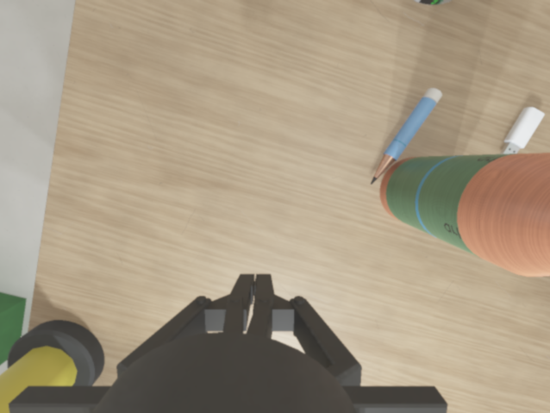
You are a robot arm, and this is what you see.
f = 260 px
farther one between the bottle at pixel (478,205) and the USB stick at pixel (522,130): The USB stick
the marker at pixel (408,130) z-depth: 24.5 centimeters
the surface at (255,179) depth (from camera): 26.3 centimeters
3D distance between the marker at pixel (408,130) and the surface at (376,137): 2.8 centimeters
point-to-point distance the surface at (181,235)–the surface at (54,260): 13.6 centimeters
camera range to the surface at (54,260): 27.4 centimeters
